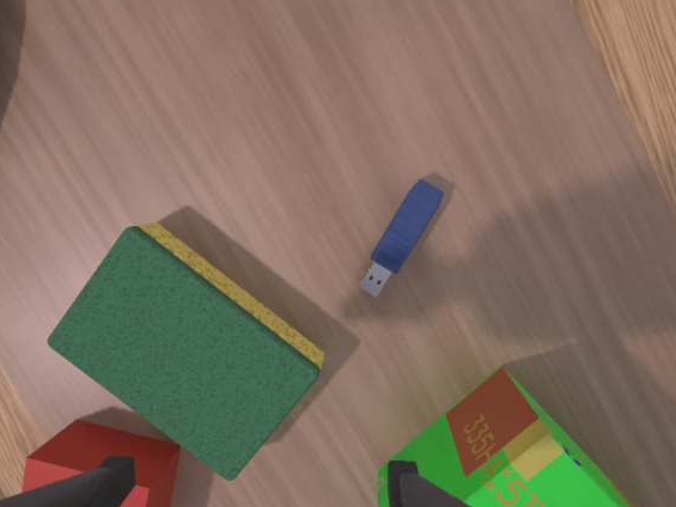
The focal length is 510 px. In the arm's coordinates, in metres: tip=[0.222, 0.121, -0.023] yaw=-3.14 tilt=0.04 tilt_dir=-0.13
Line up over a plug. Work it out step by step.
Plug: pixel (401, 234)
Spot straight below the gripper: (296, 383)
Offset right in the picture ≈ 0.039 m
Offset up in the picture ≈ 0.054 m
Picture right, in the arm's axes = (cos(yaw), sin(yaw)) = (cos(-3.14), sin(-3.14)) = (-1.000, -0.002)
Picture up, in the arm's axes = (-sin(yaw), cos(yaw)) = (0.002, -1.000)
Move = offset right × picture right + offset up × picture up = 0.039 × (-1.000, -0.002) + 0.054 × (0.002, -1.000) = (-0.039, -0.054) m
Target = tip + move = (0.222, 0.121) + (-0.039, -0.054) = (0.183, 0.067) m
Length of the move = √((-0.039)² + (-0.054)²) = 0.067 m
Lined up already (within 0.02 m)? 0.067 ≥ 0.02, so no
